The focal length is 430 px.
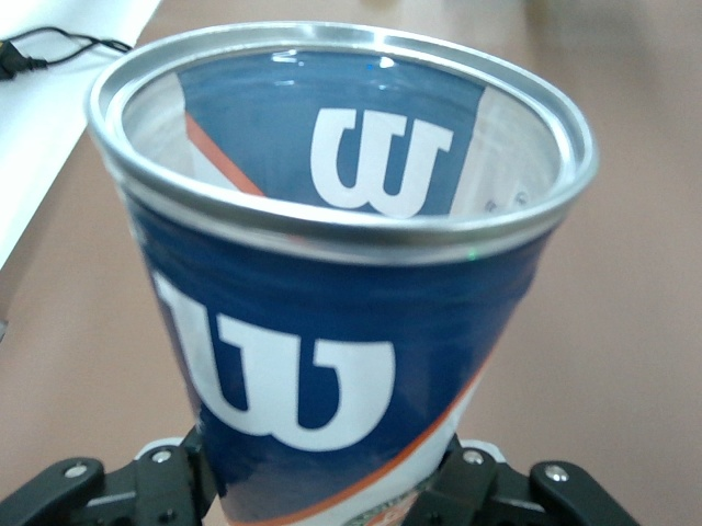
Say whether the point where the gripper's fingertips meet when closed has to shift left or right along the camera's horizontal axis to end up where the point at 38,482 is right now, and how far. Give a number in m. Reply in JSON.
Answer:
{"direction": "left", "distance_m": 0.064}

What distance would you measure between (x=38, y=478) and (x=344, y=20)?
0.611m

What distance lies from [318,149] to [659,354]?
1.056 feet

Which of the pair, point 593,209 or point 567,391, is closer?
point 567,391

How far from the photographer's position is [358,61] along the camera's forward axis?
14.4cm

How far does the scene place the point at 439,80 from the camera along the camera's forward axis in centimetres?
14.3

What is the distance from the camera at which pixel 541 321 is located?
34.5 centimetres

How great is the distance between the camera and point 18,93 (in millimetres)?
535

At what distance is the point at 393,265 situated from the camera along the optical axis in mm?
77

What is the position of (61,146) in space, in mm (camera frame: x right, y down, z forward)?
(-337, -140, 485)

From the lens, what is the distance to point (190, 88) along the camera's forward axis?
12.7 centimetres

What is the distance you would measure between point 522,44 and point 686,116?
196 millimetres

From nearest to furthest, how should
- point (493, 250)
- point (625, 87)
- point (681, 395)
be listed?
1. point (493, 250)
2. point (681, 395)
3. point (625, 87)

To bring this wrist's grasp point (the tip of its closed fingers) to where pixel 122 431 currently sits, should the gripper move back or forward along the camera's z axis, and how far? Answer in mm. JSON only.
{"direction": "forward", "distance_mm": 160}

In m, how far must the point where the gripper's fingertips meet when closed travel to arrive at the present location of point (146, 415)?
0.229

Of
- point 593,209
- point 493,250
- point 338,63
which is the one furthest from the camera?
point 593,209

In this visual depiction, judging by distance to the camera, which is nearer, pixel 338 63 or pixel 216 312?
pixel 216 312

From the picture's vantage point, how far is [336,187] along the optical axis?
0.162 meters

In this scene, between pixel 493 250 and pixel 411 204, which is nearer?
pixel 493 250

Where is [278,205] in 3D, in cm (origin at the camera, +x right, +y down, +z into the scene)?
(-1.3, -1.0, 7.2)

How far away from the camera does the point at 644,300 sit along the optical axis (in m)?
0.348

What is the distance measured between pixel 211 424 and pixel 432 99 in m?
0.123

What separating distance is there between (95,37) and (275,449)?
0.690m

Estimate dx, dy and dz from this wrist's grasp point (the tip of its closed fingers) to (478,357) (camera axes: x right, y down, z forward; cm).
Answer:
(5.3, -3.2, -2.0)

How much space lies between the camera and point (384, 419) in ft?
0.323

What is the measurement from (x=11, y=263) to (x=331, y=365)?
457 mm

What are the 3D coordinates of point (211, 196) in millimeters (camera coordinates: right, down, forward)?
(-25, -12, 74)
